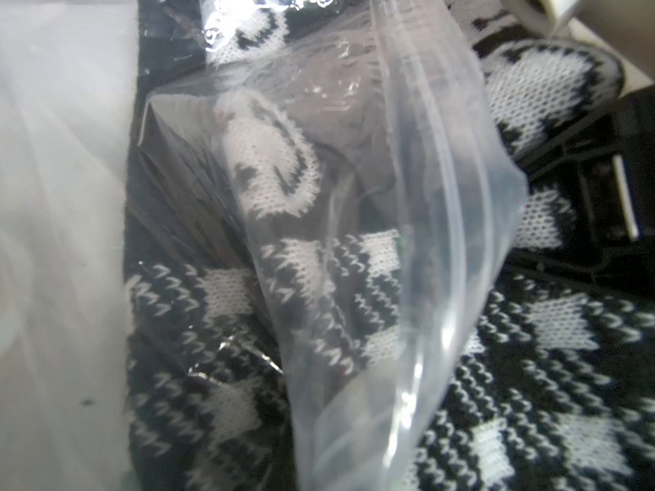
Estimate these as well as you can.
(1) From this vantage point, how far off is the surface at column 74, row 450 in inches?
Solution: 3.6 inches
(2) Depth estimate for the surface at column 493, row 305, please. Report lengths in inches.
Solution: 4.4 inches
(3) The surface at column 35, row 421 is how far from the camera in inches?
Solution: 3.6 inches
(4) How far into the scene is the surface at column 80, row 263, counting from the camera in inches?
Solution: 4.2 inches
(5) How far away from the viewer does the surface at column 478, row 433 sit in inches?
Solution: 3.7 inches
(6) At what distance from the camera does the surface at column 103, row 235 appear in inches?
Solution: 4.4 inches
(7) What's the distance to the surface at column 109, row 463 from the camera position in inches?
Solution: 3.7 inches
